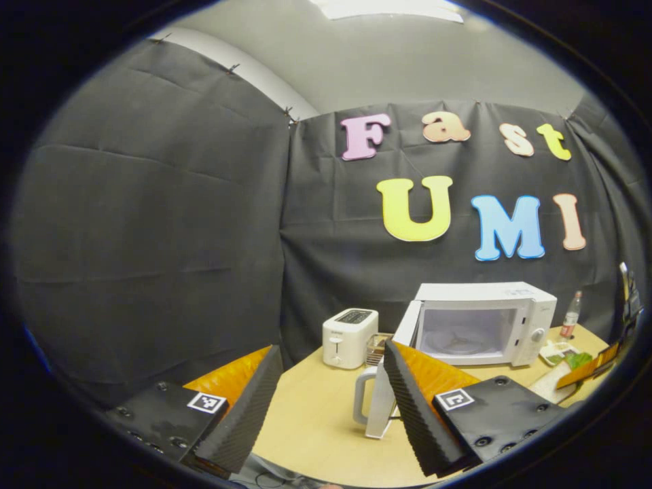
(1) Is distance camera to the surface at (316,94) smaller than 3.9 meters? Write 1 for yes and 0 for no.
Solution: 1
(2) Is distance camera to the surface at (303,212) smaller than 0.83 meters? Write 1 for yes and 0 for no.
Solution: 0
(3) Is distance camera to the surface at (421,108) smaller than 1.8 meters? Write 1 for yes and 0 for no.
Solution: 1
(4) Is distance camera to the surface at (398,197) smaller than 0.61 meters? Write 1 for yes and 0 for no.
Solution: 0
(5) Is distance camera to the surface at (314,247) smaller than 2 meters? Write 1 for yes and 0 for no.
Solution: 1
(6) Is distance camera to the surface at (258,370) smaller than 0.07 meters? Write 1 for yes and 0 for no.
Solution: 0
